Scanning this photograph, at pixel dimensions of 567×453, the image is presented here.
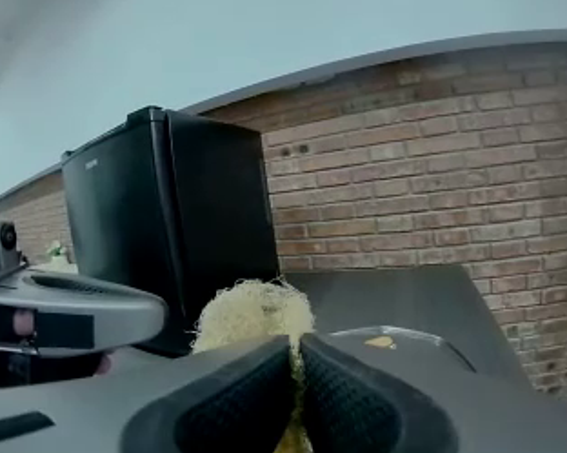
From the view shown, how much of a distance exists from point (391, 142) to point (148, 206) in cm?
73.4

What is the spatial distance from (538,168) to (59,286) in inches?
42.97

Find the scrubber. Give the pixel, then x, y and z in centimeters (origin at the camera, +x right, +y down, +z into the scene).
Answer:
(255, 313), at (-1.4, 4.2, 13.2)

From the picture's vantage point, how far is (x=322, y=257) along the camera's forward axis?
98.1 cm

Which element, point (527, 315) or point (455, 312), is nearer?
point (455, 312)

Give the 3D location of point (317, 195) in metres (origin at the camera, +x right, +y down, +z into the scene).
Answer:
(0.118, -0.108, 0.954)

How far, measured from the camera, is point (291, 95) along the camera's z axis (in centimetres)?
93.1

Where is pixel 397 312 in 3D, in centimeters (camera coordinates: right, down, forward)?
(25.3, 19.7, 58.3)

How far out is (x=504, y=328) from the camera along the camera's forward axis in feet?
2.484

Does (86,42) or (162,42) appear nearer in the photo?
(162,42)

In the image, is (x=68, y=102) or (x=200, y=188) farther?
(x=68, y=102)

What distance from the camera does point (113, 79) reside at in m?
1.105

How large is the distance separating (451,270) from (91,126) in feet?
5.579

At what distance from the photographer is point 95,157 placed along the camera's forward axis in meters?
0.519

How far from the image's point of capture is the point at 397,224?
859mm

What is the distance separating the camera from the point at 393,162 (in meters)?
0.834

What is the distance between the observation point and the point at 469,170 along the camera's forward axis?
74.1 cm

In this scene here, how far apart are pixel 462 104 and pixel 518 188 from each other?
32.2cm
